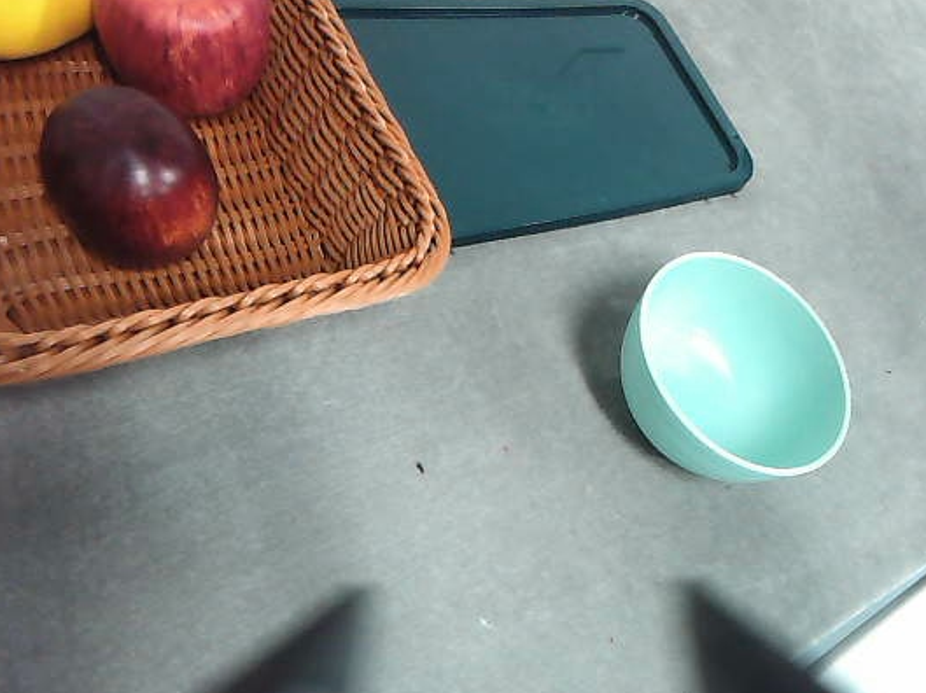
Prompt: In order to align with the plum, should the arm translate left or right?
Response: left

Prompt: how about the plum, up or down from the gripper axis in the gripper cam?
Response: up

Prompt: Give me the depth of the plum. [metres] No need to be exact.
Response: 0.28

